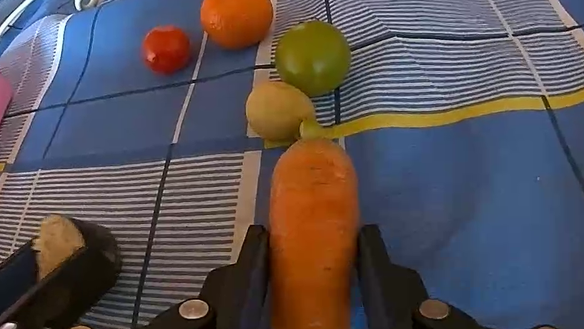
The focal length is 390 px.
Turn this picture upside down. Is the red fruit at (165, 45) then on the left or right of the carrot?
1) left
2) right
2)
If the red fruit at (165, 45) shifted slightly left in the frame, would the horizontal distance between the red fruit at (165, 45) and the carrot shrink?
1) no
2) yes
1)
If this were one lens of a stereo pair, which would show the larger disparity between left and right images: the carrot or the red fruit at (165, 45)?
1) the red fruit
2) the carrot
2)
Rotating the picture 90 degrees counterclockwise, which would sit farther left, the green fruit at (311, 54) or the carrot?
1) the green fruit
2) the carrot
1)
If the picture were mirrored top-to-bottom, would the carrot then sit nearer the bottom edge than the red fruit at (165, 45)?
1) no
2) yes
1)
